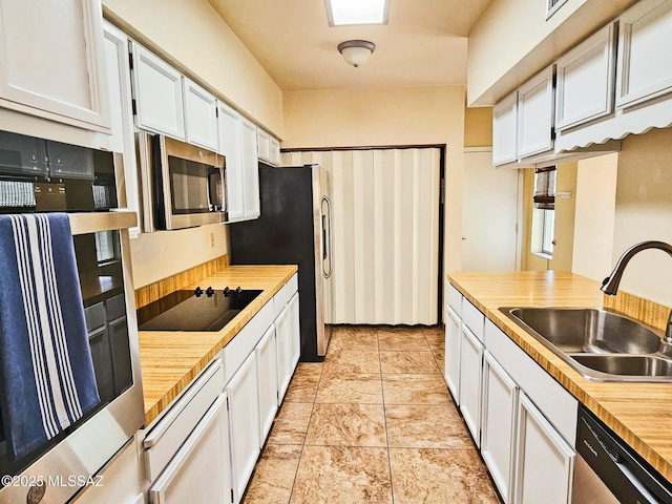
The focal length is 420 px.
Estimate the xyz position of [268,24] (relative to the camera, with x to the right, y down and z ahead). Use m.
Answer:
(-0.44, -1.46, 2.67)

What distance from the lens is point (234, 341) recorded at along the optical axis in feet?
5.98

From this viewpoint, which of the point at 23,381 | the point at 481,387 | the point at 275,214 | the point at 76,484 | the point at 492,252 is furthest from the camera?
the point at 492,252

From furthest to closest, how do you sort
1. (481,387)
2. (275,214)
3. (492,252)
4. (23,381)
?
1. (492,252)
2. (275,214)
3. (481,387)
4. (23,381)

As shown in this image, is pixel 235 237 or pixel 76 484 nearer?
pixel 76 484

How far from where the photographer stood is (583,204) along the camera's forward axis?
269 cm

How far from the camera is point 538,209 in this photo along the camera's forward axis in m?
5.02

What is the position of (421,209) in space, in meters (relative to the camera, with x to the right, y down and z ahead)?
(0.91, -0.45, 4.42)

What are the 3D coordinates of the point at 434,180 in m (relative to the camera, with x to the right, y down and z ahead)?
(1.03, -0.76, 4.38)

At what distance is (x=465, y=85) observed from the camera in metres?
4.21

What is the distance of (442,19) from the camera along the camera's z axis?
268cm

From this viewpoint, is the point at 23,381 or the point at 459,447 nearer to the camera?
the point at 23,381

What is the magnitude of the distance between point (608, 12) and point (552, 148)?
2.19ft

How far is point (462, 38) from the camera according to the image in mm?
2996

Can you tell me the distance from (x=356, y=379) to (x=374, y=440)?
856 millimetres

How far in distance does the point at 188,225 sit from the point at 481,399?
1.67m

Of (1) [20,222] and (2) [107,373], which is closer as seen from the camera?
(1) [20,222]

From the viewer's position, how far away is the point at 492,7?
2.42 m

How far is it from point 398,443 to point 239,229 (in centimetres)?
208

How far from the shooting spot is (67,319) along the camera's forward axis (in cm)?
74

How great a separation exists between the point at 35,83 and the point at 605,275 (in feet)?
9.08

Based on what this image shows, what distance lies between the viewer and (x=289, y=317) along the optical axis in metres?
3.13

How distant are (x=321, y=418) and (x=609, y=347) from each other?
1.71 m
